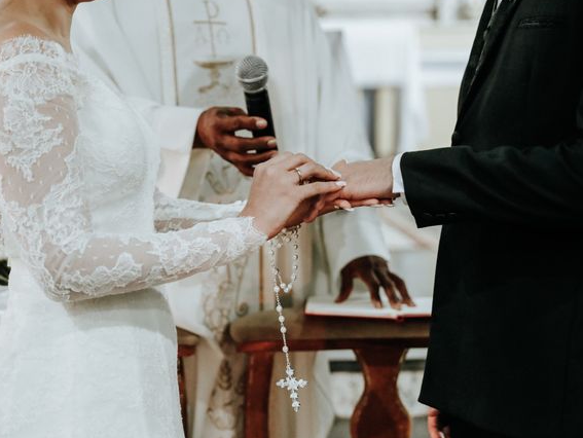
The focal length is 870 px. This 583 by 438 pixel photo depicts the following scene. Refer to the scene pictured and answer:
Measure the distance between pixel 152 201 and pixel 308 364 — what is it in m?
1.37

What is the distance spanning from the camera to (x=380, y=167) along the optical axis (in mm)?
1762

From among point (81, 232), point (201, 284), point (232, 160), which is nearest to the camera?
point (81, 232)

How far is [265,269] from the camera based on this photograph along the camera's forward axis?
3.09 metres

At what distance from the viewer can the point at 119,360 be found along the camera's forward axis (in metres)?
1.73

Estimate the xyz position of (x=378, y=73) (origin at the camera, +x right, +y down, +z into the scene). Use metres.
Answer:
(0.89, -1.48, 8.80)

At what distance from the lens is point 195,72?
9.85ft

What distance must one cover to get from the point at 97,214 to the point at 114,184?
0.07 metres

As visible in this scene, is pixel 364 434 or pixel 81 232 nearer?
pixel 81 232

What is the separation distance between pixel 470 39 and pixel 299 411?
22.0 feet

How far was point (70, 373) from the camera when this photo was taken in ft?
5.53

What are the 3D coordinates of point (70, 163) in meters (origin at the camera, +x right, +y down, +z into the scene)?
(-0.40, -0.10, 1.55)

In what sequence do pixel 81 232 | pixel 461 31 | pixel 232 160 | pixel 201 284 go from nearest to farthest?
pixel 81 232
pixel 232 160
pixel 201 284
pixel 461 31

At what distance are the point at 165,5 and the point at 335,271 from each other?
1086 millimetres

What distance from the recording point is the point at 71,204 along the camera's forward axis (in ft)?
5.09

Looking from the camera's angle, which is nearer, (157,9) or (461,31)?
(157,9)

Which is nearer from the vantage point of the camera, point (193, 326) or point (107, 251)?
point (107, 251)

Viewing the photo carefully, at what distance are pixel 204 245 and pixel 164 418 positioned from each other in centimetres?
39

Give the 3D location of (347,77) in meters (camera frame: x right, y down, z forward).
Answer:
(0.20, -0.52, 3.16)

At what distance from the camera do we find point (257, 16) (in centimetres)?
305

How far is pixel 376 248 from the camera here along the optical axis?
2893 millimetres

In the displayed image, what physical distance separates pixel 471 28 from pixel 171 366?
25.9 ft

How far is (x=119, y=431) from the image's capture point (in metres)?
1.69
